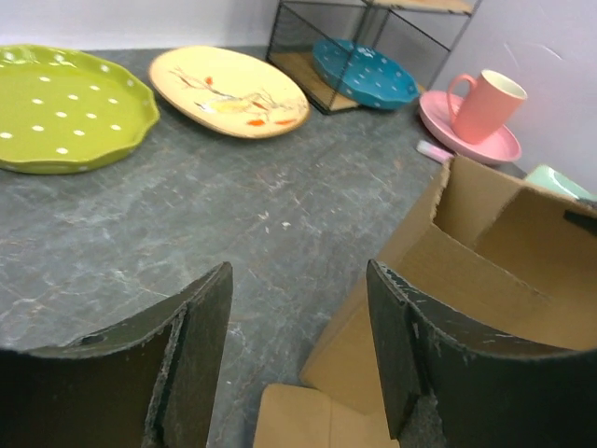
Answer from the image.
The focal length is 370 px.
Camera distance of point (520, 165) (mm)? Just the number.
688
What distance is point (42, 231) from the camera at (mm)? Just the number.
284
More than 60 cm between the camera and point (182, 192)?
no
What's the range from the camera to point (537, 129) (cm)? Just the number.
65.1
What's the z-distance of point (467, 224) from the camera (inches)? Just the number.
6.4
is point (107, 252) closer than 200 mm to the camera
no
